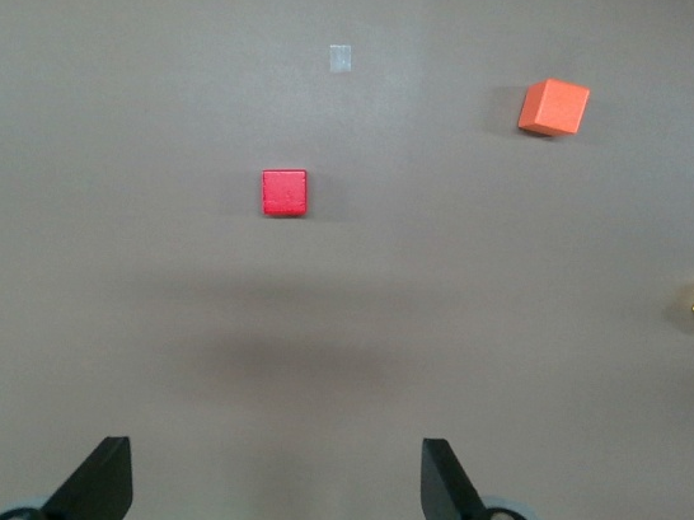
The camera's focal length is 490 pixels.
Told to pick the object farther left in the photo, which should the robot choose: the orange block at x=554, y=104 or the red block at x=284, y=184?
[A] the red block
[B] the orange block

A

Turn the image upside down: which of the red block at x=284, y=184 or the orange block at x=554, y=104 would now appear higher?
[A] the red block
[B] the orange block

A

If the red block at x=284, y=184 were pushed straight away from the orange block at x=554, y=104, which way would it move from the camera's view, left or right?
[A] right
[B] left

B

